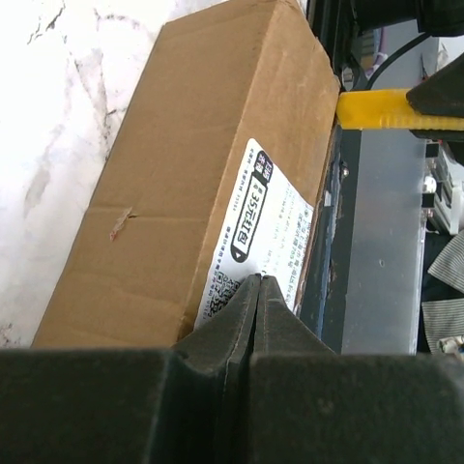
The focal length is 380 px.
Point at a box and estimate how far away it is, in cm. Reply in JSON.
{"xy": [213, 174], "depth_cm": 13.3}
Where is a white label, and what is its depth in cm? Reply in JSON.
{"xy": [267, 224], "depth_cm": 15.3}
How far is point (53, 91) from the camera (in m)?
0.15
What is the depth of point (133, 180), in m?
0.15
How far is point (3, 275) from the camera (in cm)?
13.6
